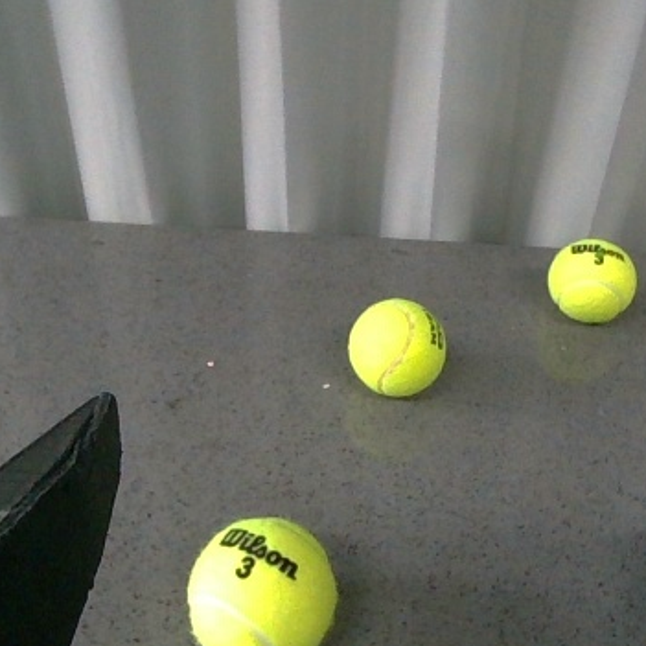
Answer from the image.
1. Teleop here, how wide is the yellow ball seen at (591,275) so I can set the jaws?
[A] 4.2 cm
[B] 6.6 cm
B
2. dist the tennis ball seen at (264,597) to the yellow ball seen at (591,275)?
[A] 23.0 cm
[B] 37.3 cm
B
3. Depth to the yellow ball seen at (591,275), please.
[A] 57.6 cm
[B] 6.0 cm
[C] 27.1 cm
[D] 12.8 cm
A
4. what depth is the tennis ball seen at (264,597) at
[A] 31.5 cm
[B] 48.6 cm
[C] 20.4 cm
A
